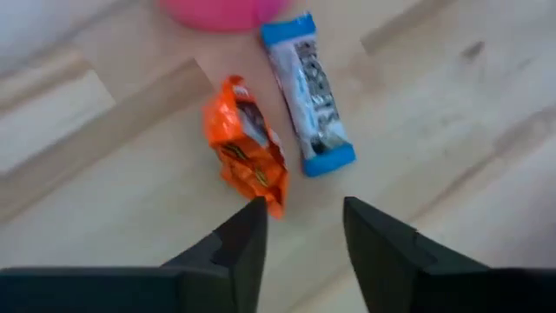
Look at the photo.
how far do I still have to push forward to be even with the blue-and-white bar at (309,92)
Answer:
approximately 7.4 centimetres
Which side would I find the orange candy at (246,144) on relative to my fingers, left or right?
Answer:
left
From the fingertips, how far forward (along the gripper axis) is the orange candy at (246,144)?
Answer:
approximately 4.3 centimetres
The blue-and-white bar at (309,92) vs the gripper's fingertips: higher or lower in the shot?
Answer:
higher
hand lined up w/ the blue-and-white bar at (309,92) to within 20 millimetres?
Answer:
nope
